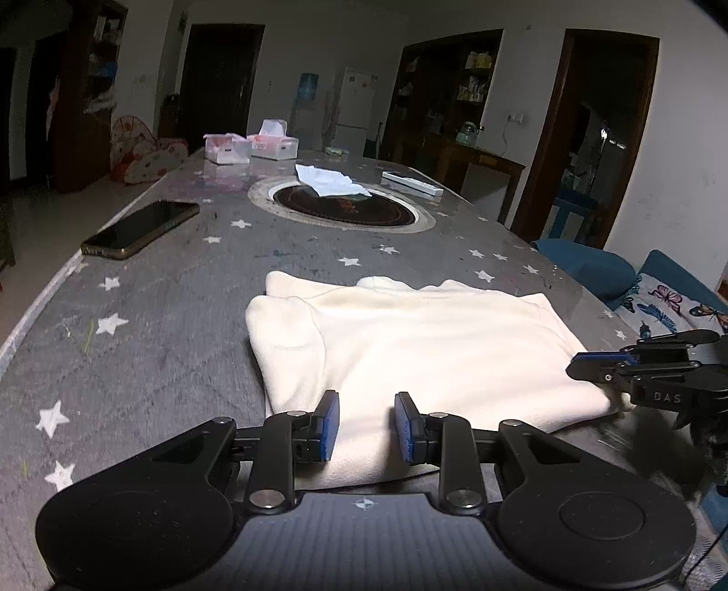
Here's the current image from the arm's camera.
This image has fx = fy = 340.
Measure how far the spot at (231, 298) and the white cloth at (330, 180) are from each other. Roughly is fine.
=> around 0.47 metres
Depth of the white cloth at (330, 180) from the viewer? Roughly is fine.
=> around 0.64 metres
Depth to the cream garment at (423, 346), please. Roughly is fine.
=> around 0.21 metres
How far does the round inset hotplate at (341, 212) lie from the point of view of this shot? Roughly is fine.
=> around 0.50 metres
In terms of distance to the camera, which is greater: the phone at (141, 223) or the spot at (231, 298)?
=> the phone at (141, 223)
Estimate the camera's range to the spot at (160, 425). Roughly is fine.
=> around 0.15 metres
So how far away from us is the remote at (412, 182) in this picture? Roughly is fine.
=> around 0.75 metres
